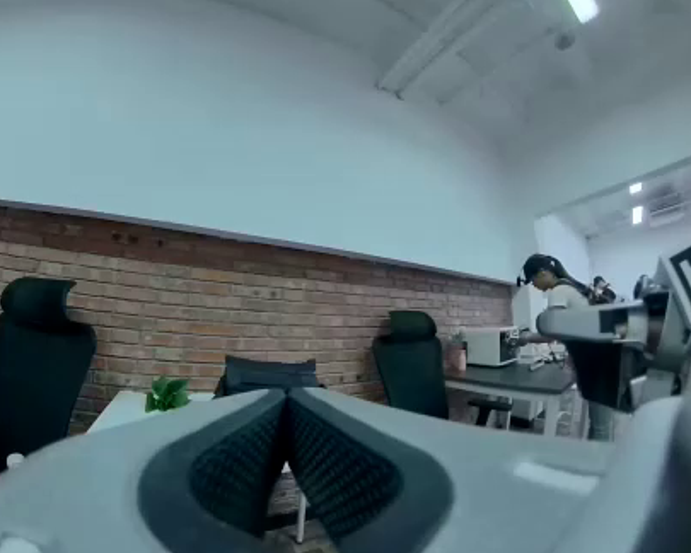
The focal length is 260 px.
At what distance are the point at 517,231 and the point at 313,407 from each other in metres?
3.19

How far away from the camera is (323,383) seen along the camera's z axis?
48.37 inches

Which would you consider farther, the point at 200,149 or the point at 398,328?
the point at 398,328

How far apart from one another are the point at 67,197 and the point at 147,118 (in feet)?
1.57

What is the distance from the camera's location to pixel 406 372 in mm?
1357

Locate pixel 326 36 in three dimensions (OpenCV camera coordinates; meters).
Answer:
(-0.049, -1.818, 1.527)

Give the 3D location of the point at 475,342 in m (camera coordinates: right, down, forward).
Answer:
(0.937, 0.466, 1.803)

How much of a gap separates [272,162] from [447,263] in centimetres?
126.7

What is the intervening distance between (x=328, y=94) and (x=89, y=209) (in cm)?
143.6

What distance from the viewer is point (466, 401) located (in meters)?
1.88

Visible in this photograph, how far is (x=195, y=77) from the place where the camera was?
92.0 cm

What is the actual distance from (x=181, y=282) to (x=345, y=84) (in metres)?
1.61

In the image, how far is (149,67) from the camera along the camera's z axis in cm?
78.4

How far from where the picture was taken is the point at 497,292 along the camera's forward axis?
239.4cm

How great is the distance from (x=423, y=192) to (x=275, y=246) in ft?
3.60

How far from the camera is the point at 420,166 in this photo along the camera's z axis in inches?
69.10

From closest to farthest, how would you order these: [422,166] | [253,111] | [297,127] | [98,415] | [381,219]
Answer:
[98,415]
[253,111]
[297,127]
[381,219]
[422,166]

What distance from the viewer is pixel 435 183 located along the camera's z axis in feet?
5.98

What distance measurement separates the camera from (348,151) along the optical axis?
1386 mm

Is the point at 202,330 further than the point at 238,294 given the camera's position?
No

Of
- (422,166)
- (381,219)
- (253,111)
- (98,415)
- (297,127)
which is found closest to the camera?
(98,415)

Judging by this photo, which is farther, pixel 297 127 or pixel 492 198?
pixel 492 198

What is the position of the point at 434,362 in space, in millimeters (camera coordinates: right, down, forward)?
(529, 501, 1493)
